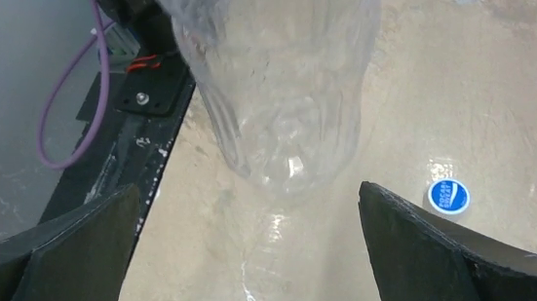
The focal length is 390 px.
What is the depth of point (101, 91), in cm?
39.0
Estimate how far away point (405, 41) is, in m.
0.374
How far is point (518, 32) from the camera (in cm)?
34.7
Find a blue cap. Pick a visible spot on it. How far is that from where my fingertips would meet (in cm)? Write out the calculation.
Where the fingertips would meet: pixel (246, 192), depth ≈ 14.9 cm
Blue cap: pixel (449, 196), depth ≈ 28.5 cm
Ahead = object depth − fingertip depth = 28.5 − 14.9 = 13.6 cm
Right of the fingertips ≈ 15.0 cm
Down from the fingertips ≈ 2.0 cm
Straight-line distance = √(ahead² + right² + down²) = √(13.6² + 15.0² + 2.0²) = 20.3 cm
